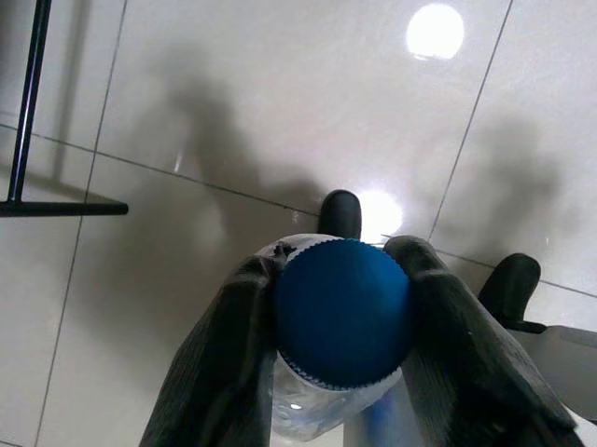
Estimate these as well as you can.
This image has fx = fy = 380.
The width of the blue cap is 2.6 cm.
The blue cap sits 7.3 cm from the camera.
